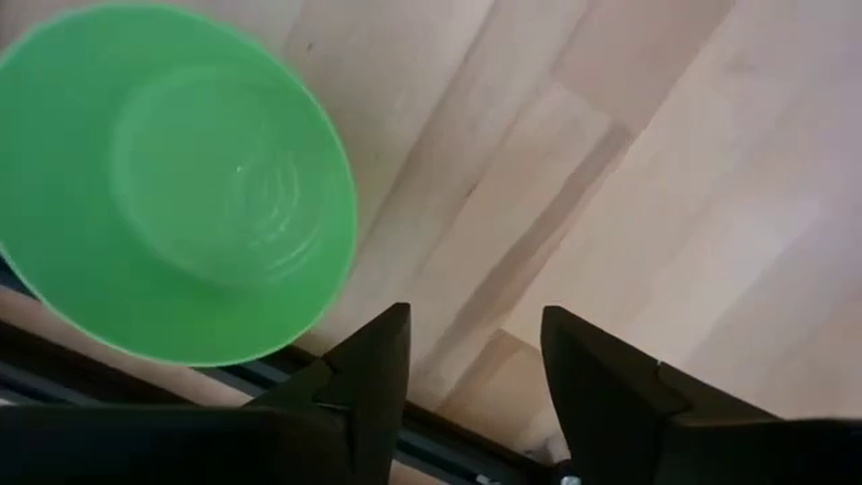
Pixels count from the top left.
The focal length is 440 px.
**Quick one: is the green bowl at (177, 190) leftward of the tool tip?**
yes

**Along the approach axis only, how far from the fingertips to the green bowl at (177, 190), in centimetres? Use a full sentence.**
In the pointing direction, the distance still to close between the jaws and the green bowl at (177, 190) is 8.1 centimetres.

